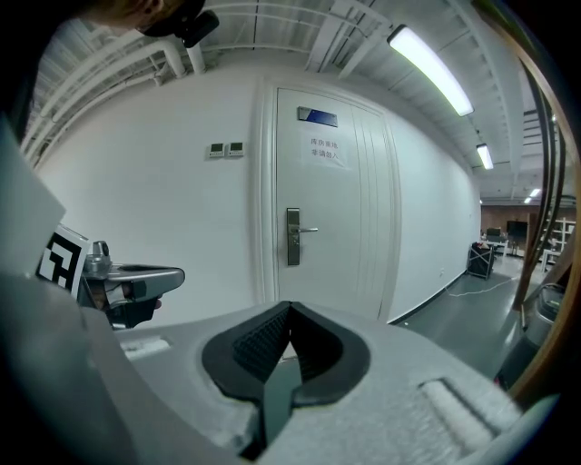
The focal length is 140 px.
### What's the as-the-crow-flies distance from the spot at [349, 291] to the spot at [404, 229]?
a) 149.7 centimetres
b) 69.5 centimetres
b)

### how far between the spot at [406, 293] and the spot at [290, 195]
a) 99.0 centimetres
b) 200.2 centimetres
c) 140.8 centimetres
c)

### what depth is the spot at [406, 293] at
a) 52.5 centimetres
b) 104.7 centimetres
b)

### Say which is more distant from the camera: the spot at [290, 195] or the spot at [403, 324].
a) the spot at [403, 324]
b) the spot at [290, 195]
a)

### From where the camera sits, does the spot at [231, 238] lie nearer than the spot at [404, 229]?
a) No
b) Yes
b)

